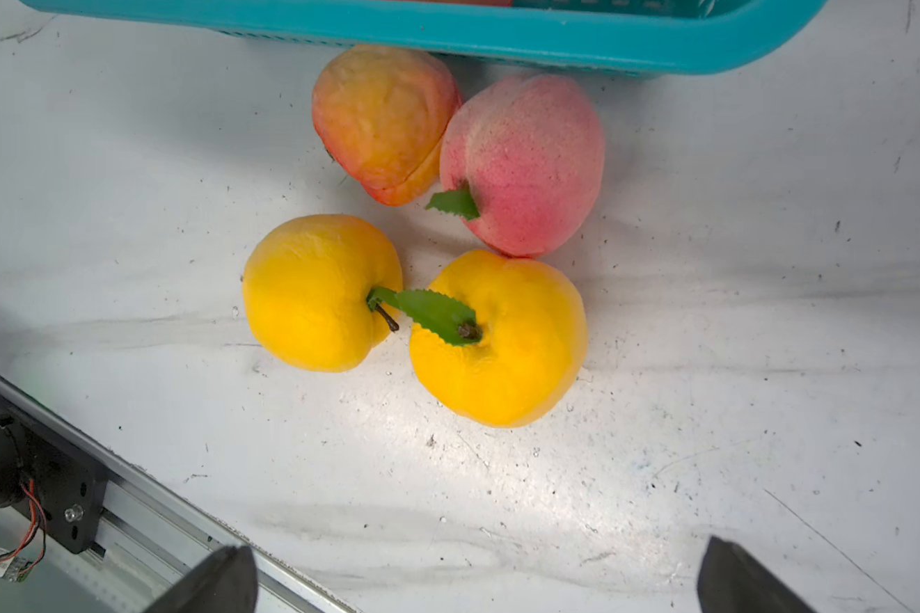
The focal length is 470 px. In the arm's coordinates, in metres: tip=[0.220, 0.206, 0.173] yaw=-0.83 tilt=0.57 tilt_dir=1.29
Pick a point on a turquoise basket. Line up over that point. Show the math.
Turquoise basket: at (656, 0)
Where the gripper would land: (572, 415)
Gap right in the picture ≈ 0.040 m
Gap up in the picture ≈ 0.194 m
Picture right, in the arm's axes = (cos(yaw), sin(yaw)) = (cos(-0.83), sin(-0.83)) = (0.675, -0.738)
Picture up, in the arm's axes = (-sin(yaw), cos(yaw)) = (0.738, 0.675)
Move = gap right · picture right + gap up · picture up = 0.040 · (0.675, -0.738) + 0.194 · (0.738, 0.675) = (0.170, 0.101) m
Target = tip + move = (0.220, 0.206) + (0.170, 0.101) = (0.390, 0.307) m
Length of the move = √(0.170² + 0.101²) = 0.198 m
Lined up to begin with (within 0.02 m)? 0.198 ≥ 0.02, so no
